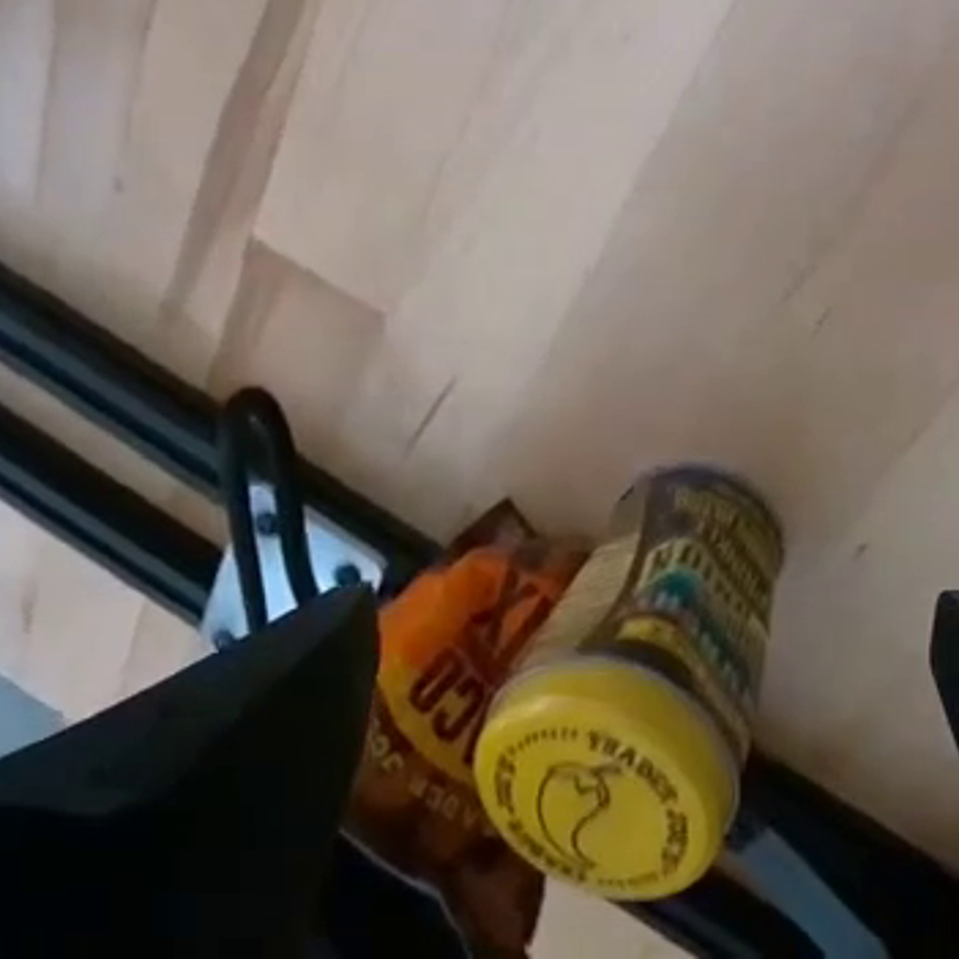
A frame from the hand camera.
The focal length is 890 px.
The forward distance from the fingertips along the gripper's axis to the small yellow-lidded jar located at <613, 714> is 0.04 m.
